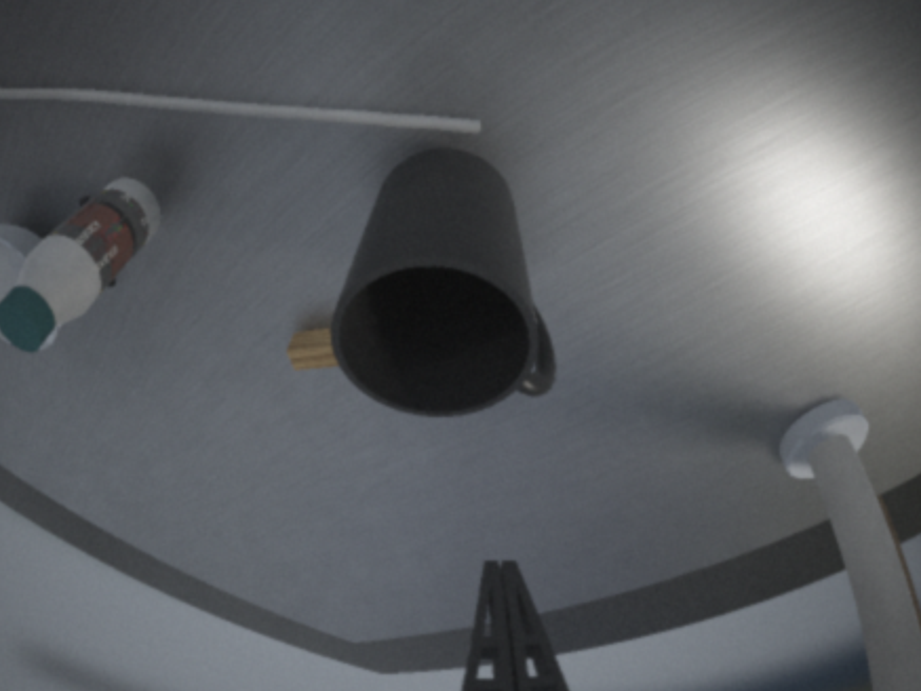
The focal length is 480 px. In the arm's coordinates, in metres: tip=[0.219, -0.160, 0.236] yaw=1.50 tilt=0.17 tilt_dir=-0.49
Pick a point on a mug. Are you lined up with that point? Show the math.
Mug: pixel (437, 312)
Where the gripper would land: (486, 224)
Offset right in the picture ≈ -0.022 m
Offset up in the picture ≈ -0.030 m
Picture right, in the arm's axes = (cos(yaw), sin(yaw)) = (cos(1.50), sin(1.50)) = (0.071, 0.997)
Picture up, in the arm's axes = (-sin(yaw), cos(yaw)) = (-0.997, 0.071)
Move = offset right * picture right + offset up * picture up = -0.022 * (0.071, 0.997) + (-0.030) * (-0.997, 0.071) = (0.028, -0.024) m
Goal = tip + move = (0.219, -0.160) + (0.028, -0.024) = (0.247, -0.184) m
Length of the move = sqrt(0.028^2 + (-0.024)^2) = 0.037 m
Lined up (within 0.02 m)? 0.037 >= 0.02, so no
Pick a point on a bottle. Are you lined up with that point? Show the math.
Bottle: pixel (76, 262)
Where the gripper would land: (486, 224)
Offset right in the picture ≈ -0.189 m
Offset up in the picture ≈ 0.020 m (measured parallel to the ground, though from here the point appears below the landing spot)
Picture right, in the arm's axes = (cos(yaw), sin(yaw)) = (cos(1.50), sin(1.50)) = (0.071, 0.997)
Picture up, in the arm's axes = (-sin(yaw), cos(yaw)) = (-0.997, 0.071)
Move = offset right * picture right + offset up * picture up = -0.189 * (0.071, 0.997) + 0.020 * (-0.997, 0.071) = (-0.033, -0.187) m
Goal = tip + move = (0.219, -0.160) + (-0.033, -0.187) = (0.186, -0.347) m
Length of the move = sqrt((-0.033)^2 + (-0.187)^2) = 0.190 m
Lined up (within 0.02 m)? 0.190 >= 0.02, so no
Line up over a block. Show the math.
Block: pixel (310, 350)
Where the gripper would land: (486, 224)
Offset right in the picture ≈ -0.098 m
Offset up in the picture ≈ -0.083 m
Picture right, in the arm's axes = (cos(yaw), sin(yaw)) = (cos(1.50), sin(1.50)) = (0.071, 0.997)
Picture up, in the arm's axes = (-sin(yaw), cos(yaw)) = (-0.997, 0.071)
Move = offset right * picture right + offset up * picture up = -0.098 * (0.071, 0.997) + (-0.083) * (-0.997, 0.071) = (0.076, -0.104) m
Goal = tip + move = (0.219, -0.160) + (0.076, -0.104) = (0.295, -0.264) m
Length of the move = sqrt(0.076^2 + (-0.104)^2) = 0.129 m
Lined up to begin with (within 0.02 m)? 0.129 >= 0.02, so no
